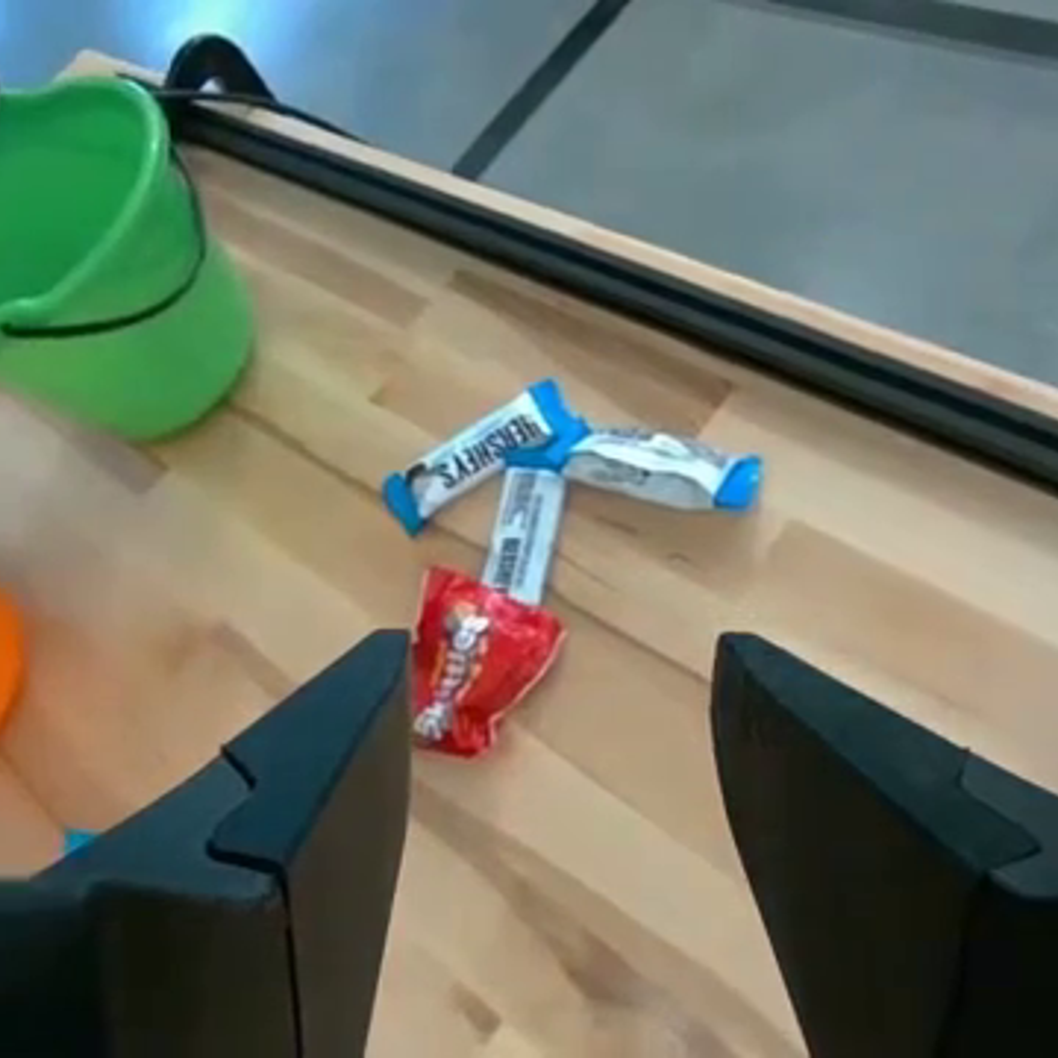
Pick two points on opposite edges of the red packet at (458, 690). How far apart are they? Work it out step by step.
Actual size ≈ 6.9 cm
Endpoints: (434, 748), (501, 591)
Size in the image = √((501 − 434)² + (748 − 591)²) = 171 px
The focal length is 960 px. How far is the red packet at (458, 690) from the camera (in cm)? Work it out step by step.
Depth = focal length × actual size ÷ size in the image = 960 × 6.9 ÷ 171 = 38.7 cm
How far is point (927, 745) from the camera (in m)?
0.08
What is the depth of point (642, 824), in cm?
35.6
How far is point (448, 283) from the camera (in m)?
0.51
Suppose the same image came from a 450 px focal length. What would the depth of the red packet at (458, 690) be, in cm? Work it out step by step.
Depth = focal length × actual size ÷ size in the image = 450 × 6.9 ÷ 171 = 18.2 cm
